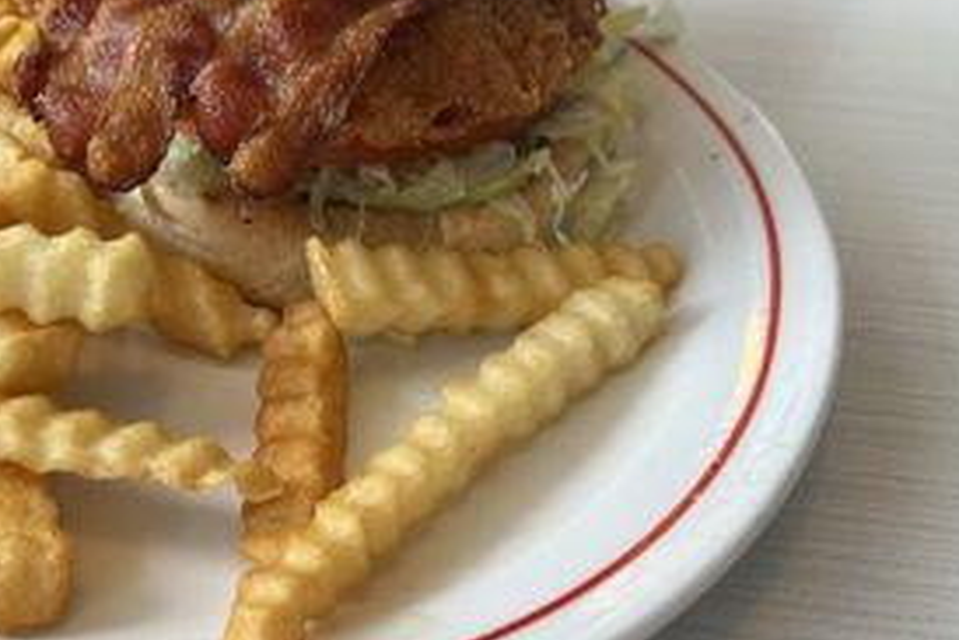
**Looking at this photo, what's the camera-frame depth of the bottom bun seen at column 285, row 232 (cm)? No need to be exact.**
That's 54 cm.

